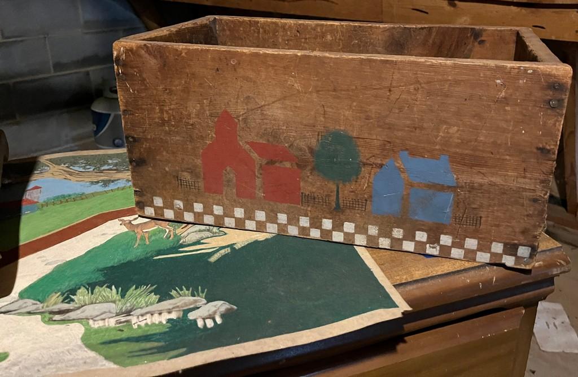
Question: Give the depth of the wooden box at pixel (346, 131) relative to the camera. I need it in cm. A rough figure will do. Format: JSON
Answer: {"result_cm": 80}

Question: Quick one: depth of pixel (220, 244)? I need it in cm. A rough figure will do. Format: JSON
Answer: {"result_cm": 85}

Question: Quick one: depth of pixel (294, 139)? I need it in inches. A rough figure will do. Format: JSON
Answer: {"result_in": 32}

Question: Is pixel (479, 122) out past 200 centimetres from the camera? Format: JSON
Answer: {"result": false}

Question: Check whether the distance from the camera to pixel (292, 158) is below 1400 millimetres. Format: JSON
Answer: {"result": true}

